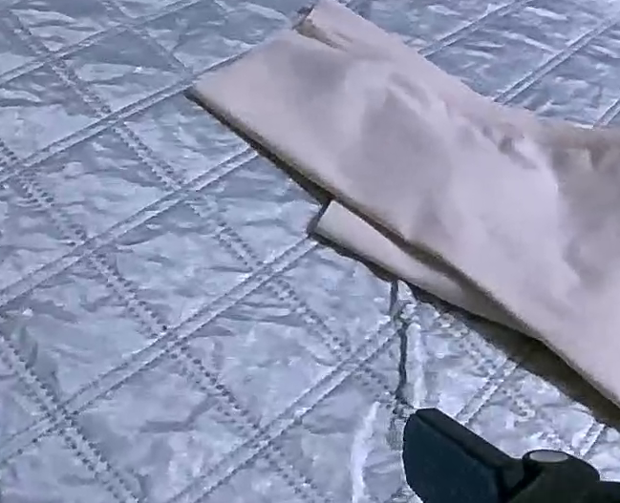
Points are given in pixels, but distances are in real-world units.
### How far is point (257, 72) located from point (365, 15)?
0.094 m

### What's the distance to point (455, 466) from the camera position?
0.120 m

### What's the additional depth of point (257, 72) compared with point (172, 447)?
0.114 m

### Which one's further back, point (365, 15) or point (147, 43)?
point (365, 15)

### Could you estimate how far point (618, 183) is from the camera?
0.387 m

